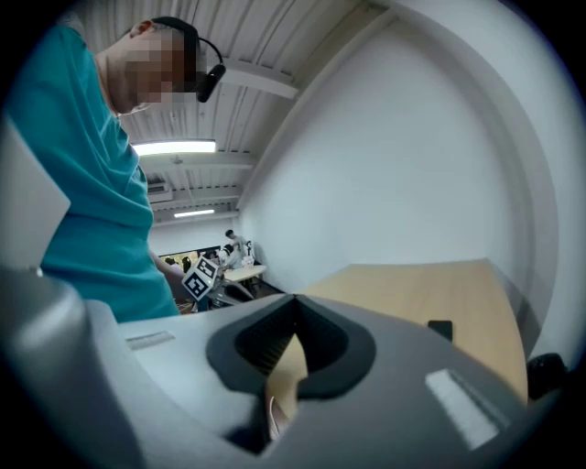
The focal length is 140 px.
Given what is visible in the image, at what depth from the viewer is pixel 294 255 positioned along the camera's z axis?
196.1cm

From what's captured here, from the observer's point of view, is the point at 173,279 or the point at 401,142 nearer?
the point at 173,279

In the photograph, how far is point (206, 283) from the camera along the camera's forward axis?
0.284 meters

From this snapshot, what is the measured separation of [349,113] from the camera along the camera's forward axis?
2.895 feet

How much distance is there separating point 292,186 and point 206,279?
1613mm

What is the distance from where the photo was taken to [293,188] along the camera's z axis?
1.726m

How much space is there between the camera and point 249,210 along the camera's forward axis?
11.391 feet

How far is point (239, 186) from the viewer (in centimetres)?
405.9

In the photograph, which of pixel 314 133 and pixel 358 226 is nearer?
pixel 358 226

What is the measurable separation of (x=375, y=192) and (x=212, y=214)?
16.897 feet

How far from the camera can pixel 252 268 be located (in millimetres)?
1970

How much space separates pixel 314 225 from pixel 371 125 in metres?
1.072

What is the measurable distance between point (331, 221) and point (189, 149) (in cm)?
180.0

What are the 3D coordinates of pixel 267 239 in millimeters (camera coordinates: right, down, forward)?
(-524, 164, 2712)

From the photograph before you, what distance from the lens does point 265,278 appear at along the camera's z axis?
334.9 centimetres

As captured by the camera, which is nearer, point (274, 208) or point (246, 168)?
point (274, 208)

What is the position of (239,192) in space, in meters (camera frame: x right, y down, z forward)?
(-1.739, -1.223, 4.144)
